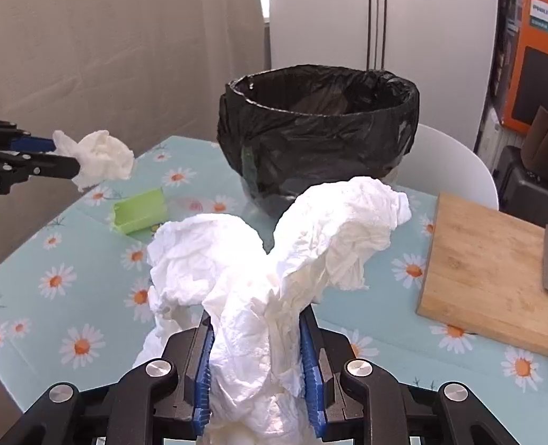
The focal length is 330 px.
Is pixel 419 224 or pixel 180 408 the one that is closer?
pixel 180 408

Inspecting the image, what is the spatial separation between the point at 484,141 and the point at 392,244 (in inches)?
41.42

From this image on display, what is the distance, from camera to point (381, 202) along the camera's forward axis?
0.386ft

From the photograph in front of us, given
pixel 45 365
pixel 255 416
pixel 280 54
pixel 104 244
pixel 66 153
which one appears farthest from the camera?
pixel 280 54

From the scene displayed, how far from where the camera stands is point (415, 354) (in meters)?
0.304

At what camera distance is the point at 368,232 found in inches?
4.47

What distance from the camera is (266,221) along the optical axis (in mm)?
475

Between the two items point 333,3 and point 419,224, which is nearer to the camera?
point 419,224

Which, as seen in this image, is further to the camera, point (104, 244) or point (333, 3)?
point (333, 3)

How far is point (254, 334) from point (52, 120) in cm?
77.7

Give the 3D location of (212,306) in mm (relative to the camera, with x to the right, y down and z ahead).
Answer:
(-20, 27, 102)

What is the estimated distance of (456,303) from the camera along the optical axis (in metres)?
0.329

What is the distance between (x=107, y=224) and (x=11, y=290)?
19.4 cm

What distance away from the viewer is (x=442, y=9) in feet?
3.104

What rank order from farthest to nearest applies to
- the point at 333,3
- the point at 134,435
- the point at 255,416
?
the point at 333,3 → the point at 255,416 → the point at 134,435

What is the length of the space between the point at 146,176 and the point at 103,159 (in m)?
0.345

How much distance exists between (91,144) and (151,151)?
0.438 metres

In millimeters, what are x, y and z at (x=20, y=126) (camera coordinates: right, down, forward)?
(-554, -217, 538)

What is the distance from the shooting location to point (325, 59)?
4.295ft

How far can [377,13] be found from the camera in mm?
1081

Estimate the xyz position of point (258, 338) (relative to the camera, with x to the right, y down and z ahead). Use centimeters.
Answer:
(-0.4, 3.4, 9.3)

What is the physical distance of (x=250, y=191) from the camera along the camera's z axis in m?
0.425

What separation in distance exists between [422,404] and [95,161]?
11.29 inches
